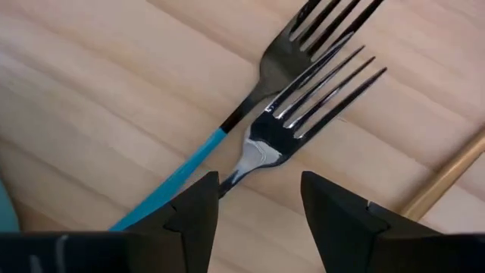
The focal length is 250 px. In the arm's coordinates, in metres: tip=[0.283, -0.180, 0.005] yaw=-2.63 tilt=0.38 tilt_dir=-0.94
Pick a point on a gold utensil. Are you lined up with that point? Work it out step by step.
Gold utensil: pixel (448, 178)
Going straight down, the gripper lands at: (263, 176)
Gap right in the picture ≈ 0.089 m
Gap up in the picture ≈ -0.001 m
Picture right, in the arm's axes = (cos(yaw), sin(yaw)) = (cos(-2.63), sin(-2.63)) = (-0.872, -0.490)
Picture up, in the arm's axes = (-sin(yaw), cos(yaw)) = (0.490, -0.872)
Move = gap right * picture right + gap up * picture up = 0.089 * (-0.872, -0.490) + (-0.001) * (0.490, -0.872) = (-0.078, -0.043) m
Goal = tip + move = (0.283, -0.180) + (-0.078, -0.043) = (0.205, -0.223) m
Distance to move = sqrt((-0.078)^2 + (-0.043)^2) = 0.089 m
Lined up (within 0.02 m)? 0.089 >= 0.02, so no
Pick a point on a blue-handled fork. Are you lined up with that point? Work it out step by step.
Blue-handled fork: pixel (225, 130)
Going straight down, the gripper lands at: (263, 176)
Gap right in the picture ≈ -0.018 m
Gap up in the picture ≈ 0.023 m
Picture right, in the arm's axes = (cos(yaw), sin(yaw)) = (cos(-2.63), sin(-2.63)) = (-0.872, -0.490)
Picture up, in the arm's axes = (-sin(yaw), cos(yaw)) = (0.490, -0.872)
Move = gap right * picture right + gap up * picture up = -0.018 * (-0.872, -0.490) + 0.023 * (0.490, -0.872) = (0.027, -0.011) m
Goal = tip + move = (0.283, -0.180) + (0.027, -0.011) = (0.310, -0.191) m
Distance to move = sqrt(0.027^2 + (-0.011)^2) = 0.029 m
Lined up (within 0.02 m)? 0.029 >= 0.02, so no
